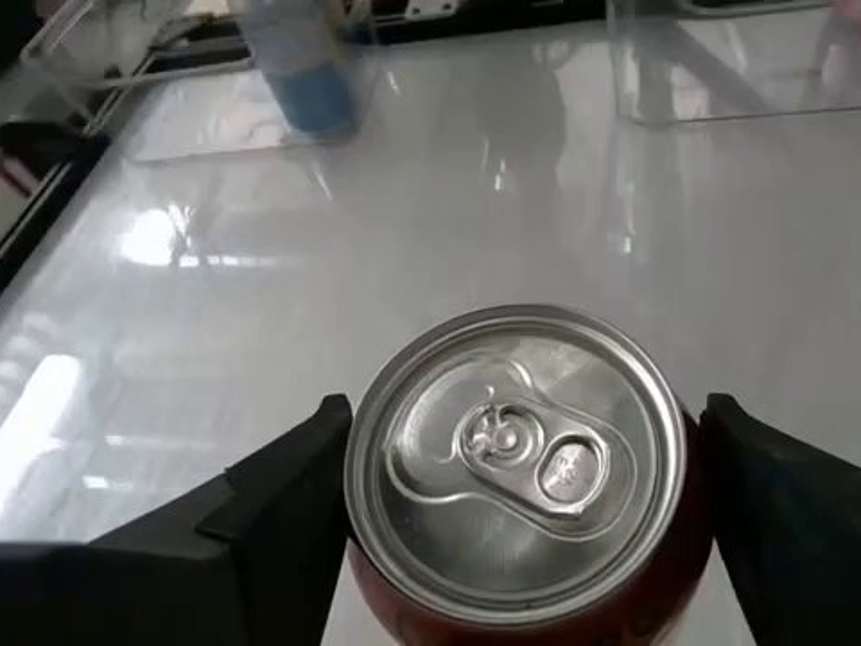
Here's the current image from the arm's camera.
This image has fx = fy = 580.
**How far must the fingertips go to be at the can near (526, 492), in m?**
Around 0.021 metres.

